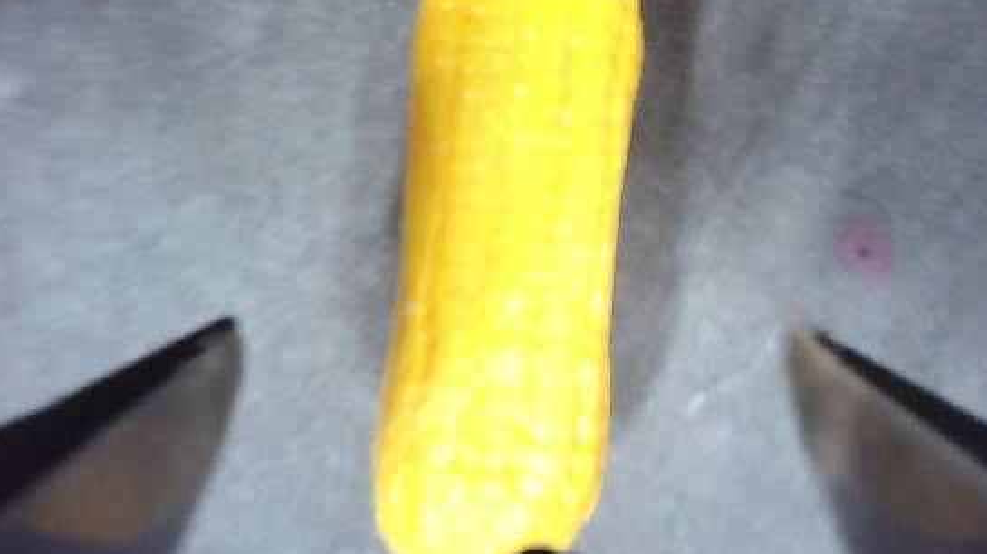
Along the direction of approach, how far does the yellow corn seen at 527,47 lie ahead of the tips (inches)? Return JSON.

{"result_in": 0.6}

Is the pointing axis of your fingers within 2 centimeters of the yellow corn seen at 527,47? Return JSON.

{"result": false}

